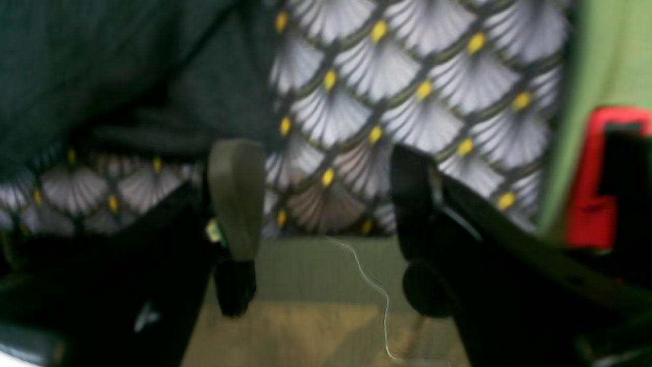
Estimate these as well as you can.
<question>How far off is the spot at <70, 181> from the shirt near <102, 61>? In centimeters, please. No need to be exact.</question>
<answer>6</answer>
<question>From the viewpoint of this shot, is the shirt near <102, 61> under 20 centimeters away? Answer yes or no.</question>
<answer>yes</answer>
<question>What is the depth value of the spot at <185, 57>? In centimeters, please. No need to be exact.</question>
<answer>12</answer>
<question>What's the range from the camera to the spot at <136, 111>? In centimeters, please. No need to be exact.</question>
<answer>12</answer>
<question>What depth does the camera see the spot at <388, 38> at? In centimeters, please. No need to be exact.</question>
<answer>11</answer>
<question>Is the camera more than 5 centimeters away from the spot at <83, 96>? Answer yes or no.</question>
<answer>yes</answer>
